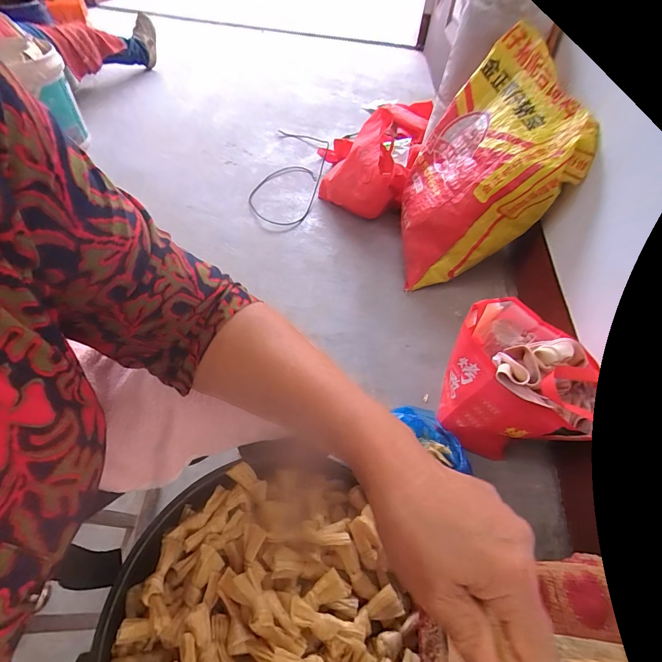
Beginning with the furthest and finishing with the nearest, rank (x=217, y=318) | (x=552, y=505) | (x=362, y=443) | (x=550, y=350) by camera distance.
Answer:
1. (x=552, y=505)
2. (x=550, y=350)
3. (x=217, y=318)
4. (x=362, y=443)

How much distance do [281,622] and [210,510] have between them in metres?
0.125

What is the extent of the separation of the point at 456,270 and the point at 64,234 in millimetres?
986

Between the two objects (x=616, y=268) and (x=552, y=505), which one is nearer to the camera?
(x=552, y=505)

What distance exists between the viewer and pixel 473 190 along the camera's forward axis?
913 mm

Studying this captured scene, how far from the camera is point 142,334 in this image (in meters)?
0.253

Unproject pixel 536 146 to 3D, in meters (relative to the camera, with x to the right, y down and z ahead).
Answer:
(0.482, -0.431, 0.843)

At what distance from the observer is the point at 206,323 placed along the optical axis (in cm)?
27.6

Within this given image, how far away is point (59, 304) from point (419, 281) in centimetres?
95.3

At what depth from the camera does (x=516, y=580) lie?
173 millimetres

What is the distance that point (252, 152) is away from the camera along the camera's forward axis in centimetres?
147.7

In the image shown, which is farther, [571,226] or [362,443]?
[571,226]

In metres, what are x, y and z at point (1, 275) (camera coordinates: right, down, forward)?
(-0.141, -0.024, 0.154)

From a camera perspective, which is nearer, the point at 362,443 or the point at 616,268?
the point at 362,443

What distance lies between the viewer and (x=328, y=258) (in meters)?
1.116

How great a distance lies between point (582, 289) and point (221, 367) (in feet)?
3.699

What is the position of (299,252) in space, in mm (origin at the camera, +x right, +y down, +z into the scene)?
(-101, -250, 1142)

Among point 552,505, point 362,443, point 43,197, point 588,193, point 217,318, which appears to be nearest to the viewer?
point 43,197

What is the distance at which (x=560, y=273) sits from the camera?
1.063 meters

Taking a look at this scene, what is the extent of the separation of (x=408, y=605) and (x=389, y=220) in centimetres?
108.6

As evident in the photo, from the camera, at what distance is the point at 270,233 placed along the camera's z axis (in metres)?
1.197

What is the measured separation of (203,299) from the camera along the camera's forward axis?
10.57 inches
